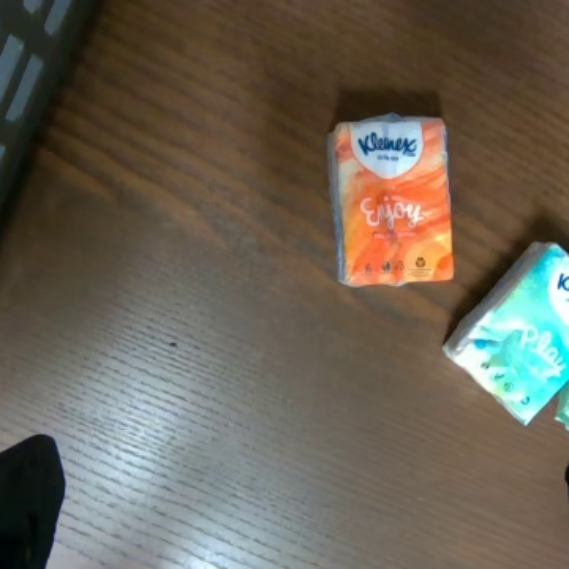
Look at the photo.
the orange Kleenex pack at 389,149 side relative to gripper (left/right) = Right
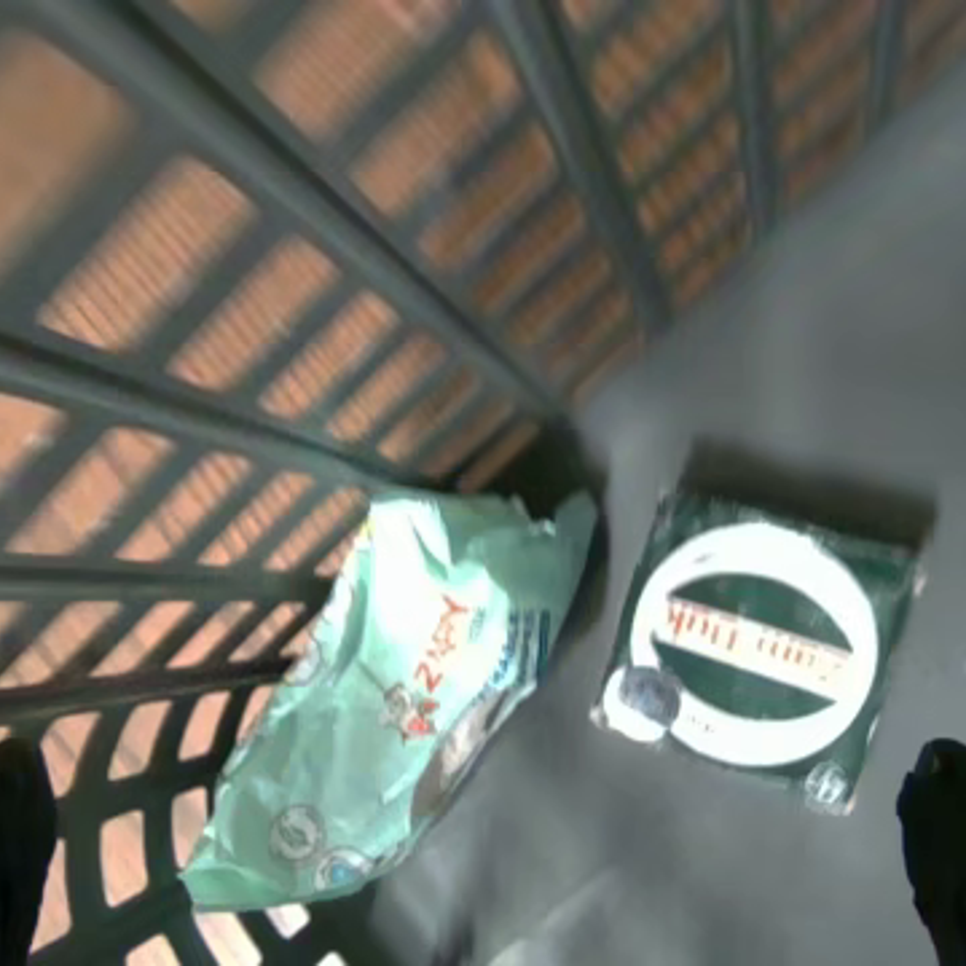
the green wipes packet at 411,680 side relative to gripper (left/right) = Left
